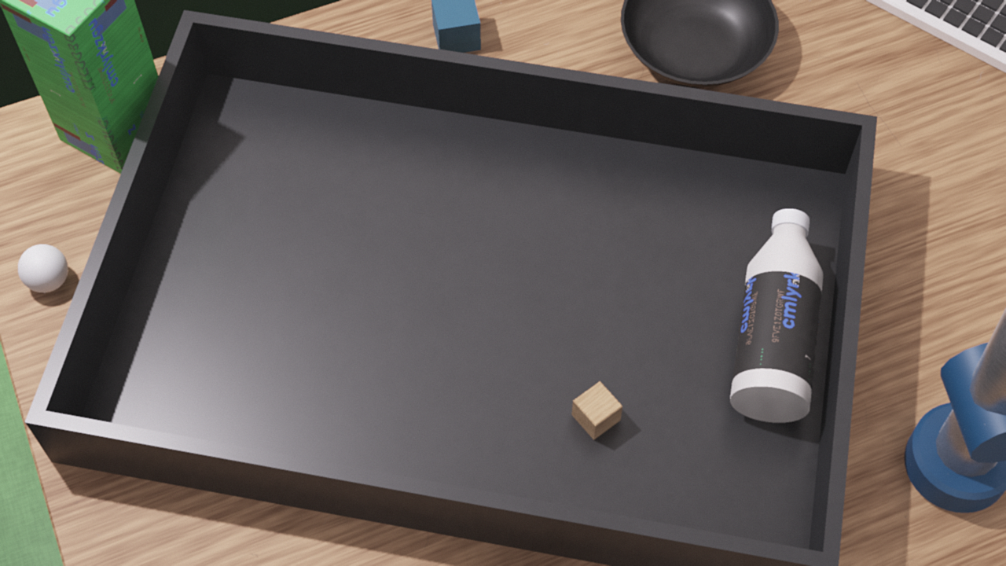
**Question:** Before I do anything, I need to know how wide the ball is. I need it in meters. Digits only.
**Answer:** 0.04

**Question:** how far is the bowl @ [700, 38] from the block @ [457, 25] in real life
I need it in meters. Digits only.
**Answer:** 0.23

